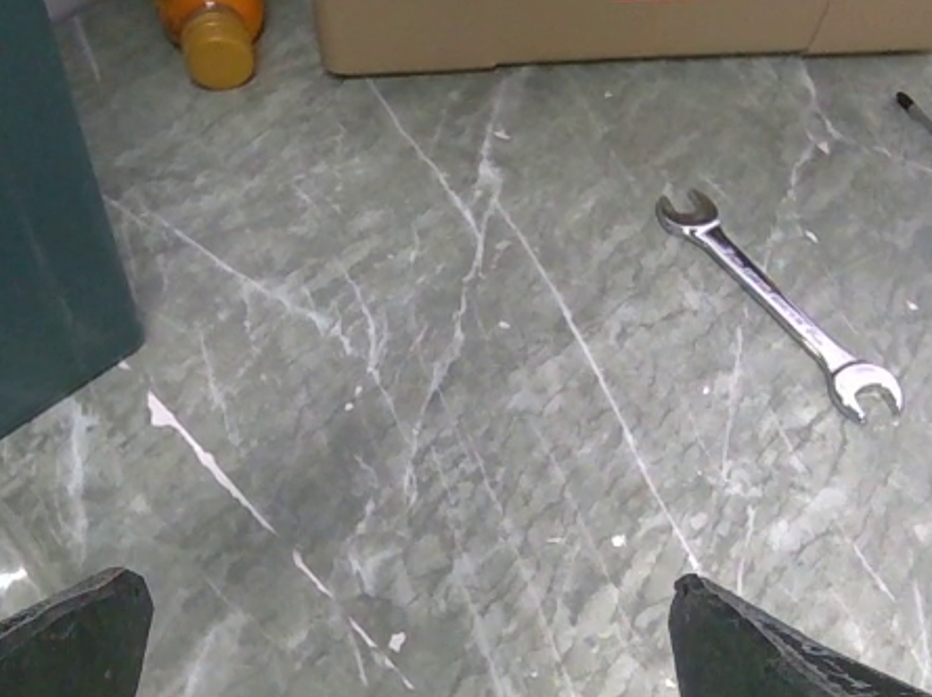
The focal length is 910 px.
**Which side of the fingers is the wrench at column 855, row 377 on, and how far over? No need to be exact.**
I'd say 21 centimetres right.

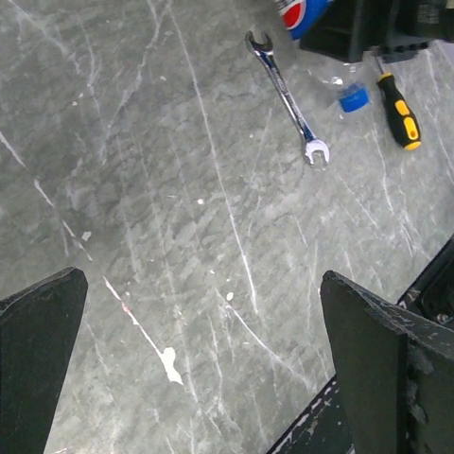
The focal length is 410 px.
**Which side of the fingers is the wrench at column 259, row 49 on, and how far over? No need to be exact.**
I'd say 5 centimetres right.

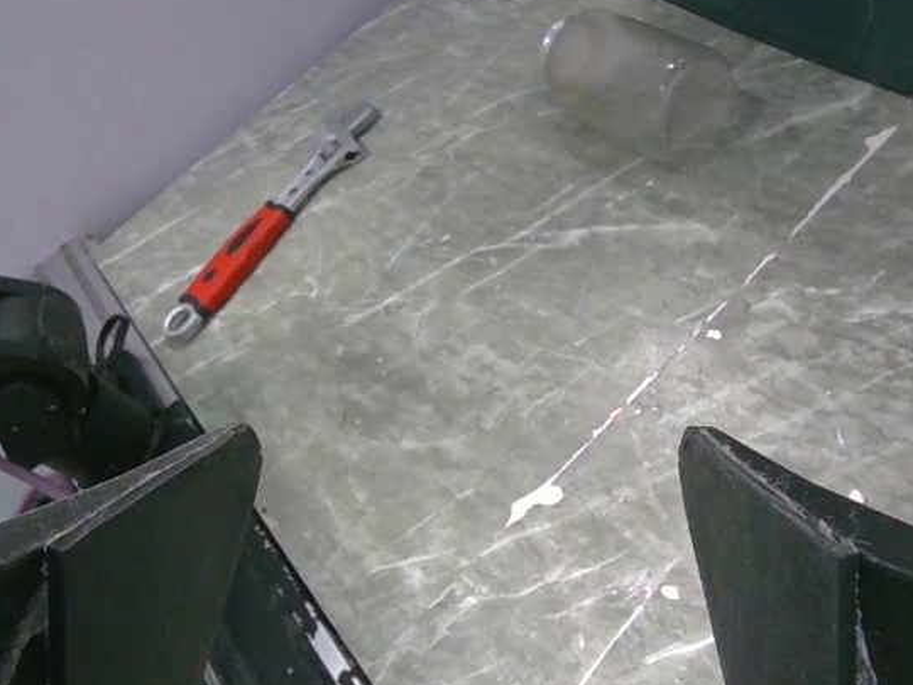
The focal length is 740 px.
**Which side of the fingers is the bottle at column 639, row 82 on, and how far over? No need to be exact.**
I'd say 9 centimetres right.

